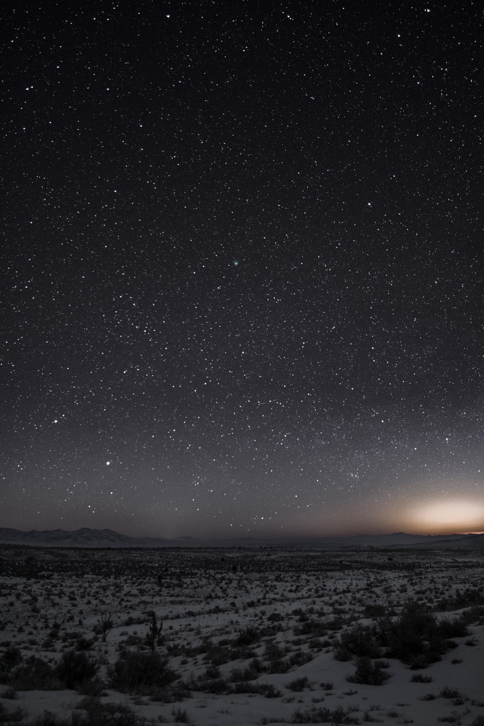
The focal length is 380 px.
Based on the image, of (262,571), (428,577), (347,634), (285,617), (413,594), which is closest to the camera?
(347,634)

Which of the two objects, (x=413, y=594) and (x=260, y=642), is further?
(x=413, y=594)

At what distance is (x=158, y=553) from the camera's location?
78.2m

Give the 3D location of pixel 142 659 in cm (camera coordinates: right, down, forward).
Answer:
(-240, 714, 908)

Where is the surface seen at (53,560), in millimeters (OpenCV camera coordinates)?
(-25010, 26173, 49969)

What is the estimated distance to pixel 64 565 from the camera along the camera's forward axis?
42281mm

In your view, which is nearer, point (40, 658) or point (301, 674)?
point (301, 674)

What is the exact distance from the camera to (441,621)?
10508mm

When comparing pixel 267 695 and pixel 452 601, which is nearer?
pixel 267 695

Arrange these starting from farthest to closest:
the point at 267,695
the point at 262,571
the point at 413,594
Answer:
the point at 262,571
the point at 413,594
the point at 267,695

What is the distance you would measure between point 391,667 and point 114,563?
46949 millimetres

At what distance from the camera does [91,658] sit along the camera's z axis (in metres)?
11.0

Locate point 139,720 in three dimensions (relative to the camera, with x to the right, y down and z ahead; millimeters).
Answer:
(-1486, 5189, 5469)

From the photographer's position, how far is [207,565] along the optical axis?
46625mm

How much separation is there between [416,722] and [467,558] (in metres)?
75.9

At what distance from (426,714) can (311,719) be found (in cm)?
190

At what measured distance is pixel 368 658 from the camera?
9039mm

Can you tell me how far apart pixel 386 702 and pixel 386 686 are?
38.3 inches

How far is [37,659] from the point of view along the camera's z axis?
10.2m

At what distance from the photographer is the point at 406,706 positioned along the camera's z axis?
21.5 ft

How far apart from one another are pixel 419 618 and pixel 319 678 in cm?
383

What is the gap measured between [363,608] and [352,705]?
476 inches

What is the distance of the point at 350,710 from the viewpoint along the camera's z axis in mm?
6551
